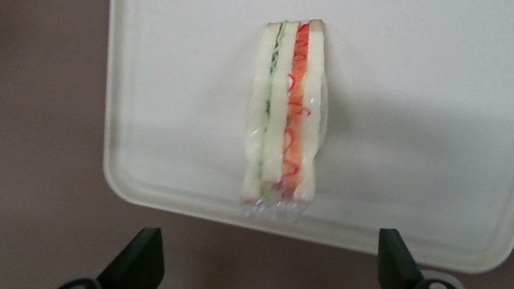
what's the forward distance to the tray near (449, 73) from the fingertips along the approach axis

roughly 0.150 m

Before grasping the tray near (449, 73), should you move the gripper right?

yep

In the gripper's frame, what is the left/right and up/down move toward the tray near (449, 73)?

right: 0.135 m and up: 0.063 m

